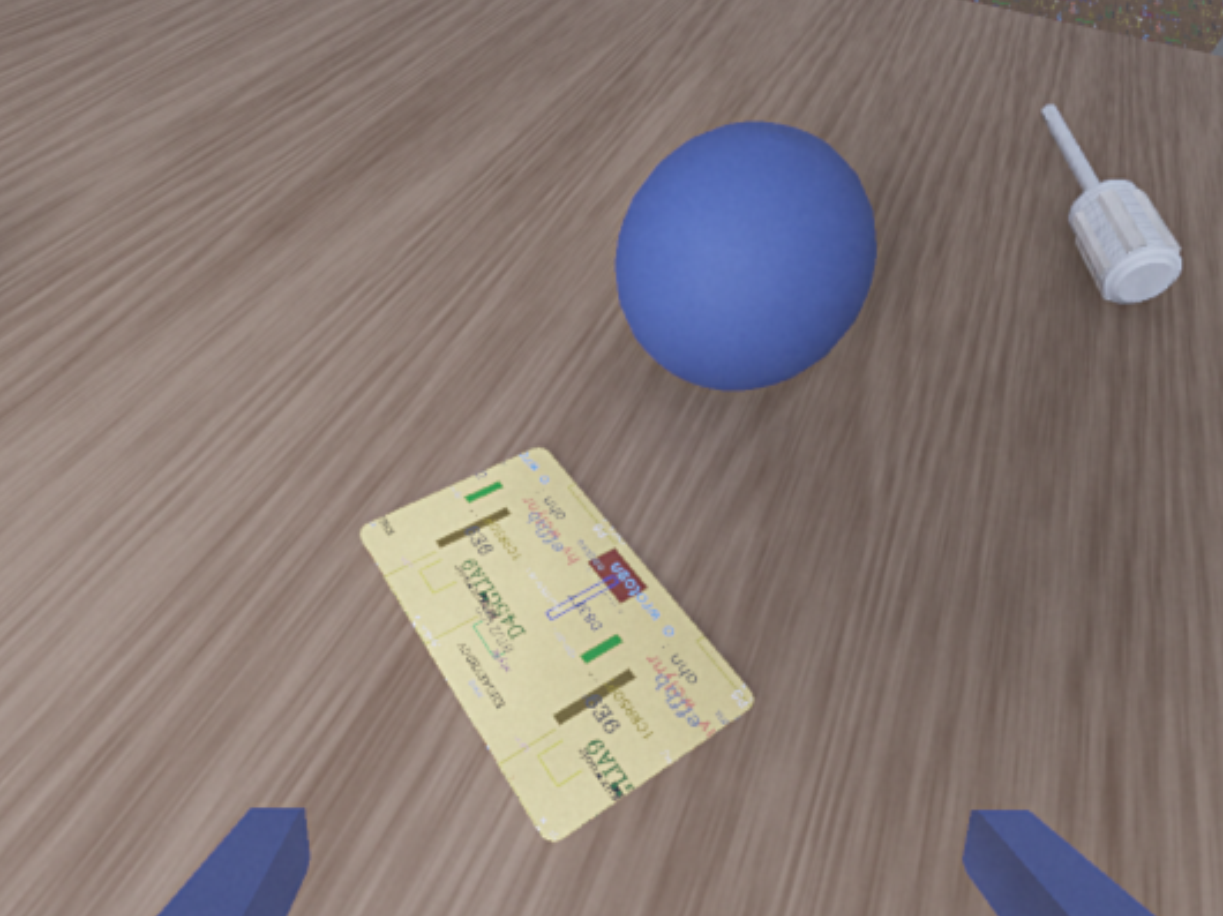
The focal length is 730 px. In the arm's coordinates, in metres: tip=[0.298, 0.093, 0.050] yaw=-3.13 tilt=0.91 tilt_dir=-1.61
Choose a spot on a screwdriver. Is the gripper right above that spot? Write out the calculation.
Screwdriver: pixel (1115, 229)
Going straight down, the gripper lands at: (599, 895)
Error right in the picture ~ 0.177 m
Error up in the picture ~ 0.201 m
Picture right, in the arm's axes = (cos(yaw), sin(yaw)) = (cos(-3.13), sin(-3.13)) = (-1.000, -0.012)
Picture up, in the arm's axes = (-sin(yaw), cos(yaw)) = (0.012, -1.000)
Move = error right * picture right + error up * picture up = 0.177 * (-1.000, -0.012) + 0.201 * (0.012, -1.000) = (-0.175, -0.203) m
Target = tip + move = (0.298, 0.093) + (-0.175, -0.203) = (0.123, -0.110) m
Length of the move = sqrt((-0.175)**2 + (-0.203)**2) = 0.268 m
Lined up (within 0.02 m)? 0.268 >= 0.02, so no
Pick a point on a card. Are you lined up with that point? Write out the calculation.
Card: pixel (554, 637)
Going straight down, the gripper lands at: (599, 895)
Error right in the picture ~ -0.008 m
Error up in the picture ~ 0.052 m
Picture right, in the arm's axes = (cos(yaw), sin(yaw)) = (cos(-3.13), sin(-3.13)) = (-1.000, -0.012)
Picture up, in the arm's axes = (-sin(yaw), cos(yaw)) = (0.012, -1.000)
Move = error right * picture right + error up * picture up = -0.008 * (-1.000, -0.012) + 0.052 * (0.012, -1.000) = (0.009, -0.052) m
Target = tip + move = (0.298, 0.093) + (0.009, -0.052) = (0.307, 0.041) m
Length of the move = sqrt(0.009**2 + (-0.052)**2) = 0.053 m
Lined up (within 0.02 m)? 0.053 >= 0.02, so no
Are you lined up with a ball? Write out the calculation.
Ball: pixel (746, 257)
Going straight down, the gripper lands at: (599, 895)
Error right in the picture ~ 0.031 m
Error up in the picture ~ 0.122 m
Picture right, in the arm's axes = (cos(yaw), sin(yaw)) = (cos(-3.13), sin(-3.13)) = (-1.000, -0.012)
Picture up, in the arm's axes = (-sin(yaw), cos(yaw)) = (0.012, -1.000)
Move = error right * picture right + error up * picture up = 0.031 * (-1.000, -0.012) + 0.122 * (0.012, -1.000) = (-0.030, -0.122) m
Target = tip + move = (0.298, 0.093) + (-0.030, -0.122) = (0.268, -0.029) m
Length of the move = sqrt((-0.030)**2 + (-0.122)**2) = 0.126 m
Lined up (within 0.02 m)? 0.126 >= 0.02, so no
